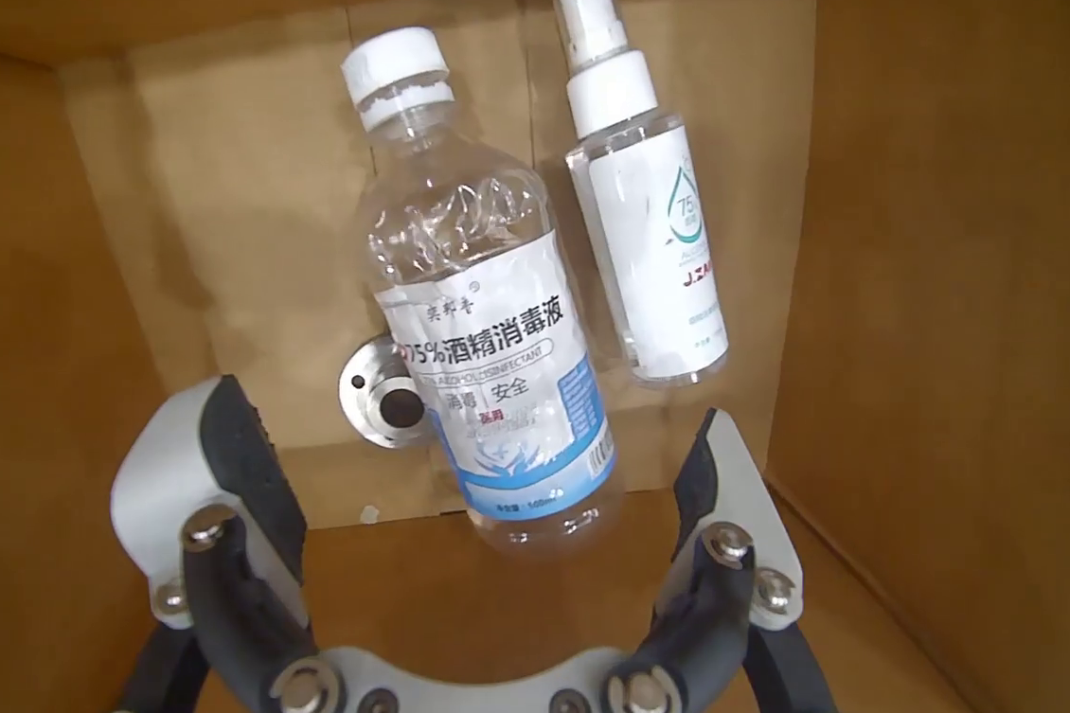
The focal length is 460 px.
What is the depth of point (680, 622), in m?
0.069
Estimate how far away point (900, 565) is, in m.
0.159
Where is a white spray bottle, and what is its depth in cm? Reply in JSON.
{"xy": [647, 199], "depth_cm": 15.1}
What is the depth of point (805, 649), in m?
0.075
